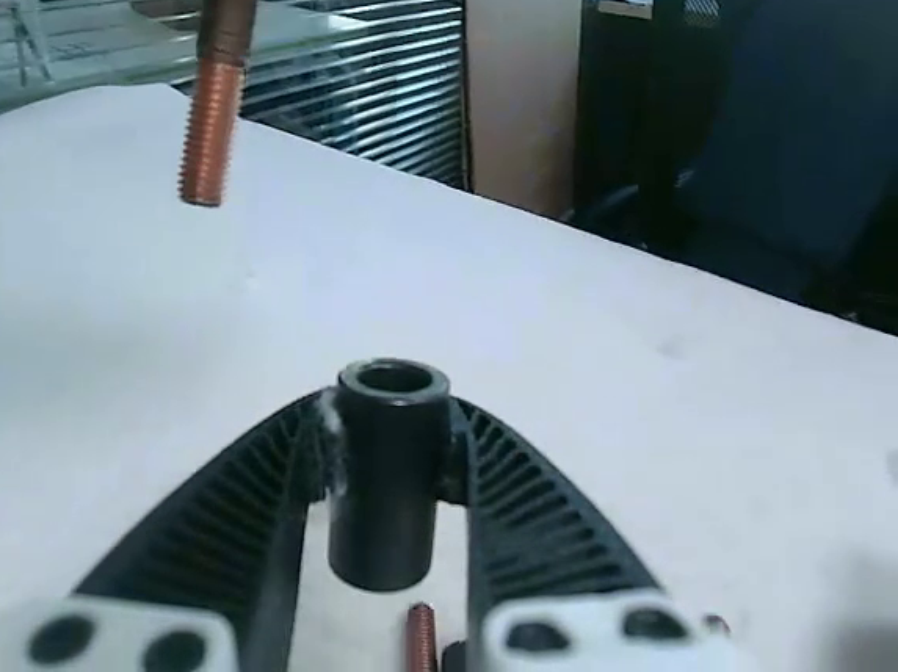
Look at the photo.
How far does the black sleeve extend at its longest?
The real-world length of the black sleeve comes to approximately 41mm.
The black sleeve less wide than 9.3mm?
no
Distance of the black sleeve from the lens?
In this image, the depth of the black sleeve is roughly 120mm.
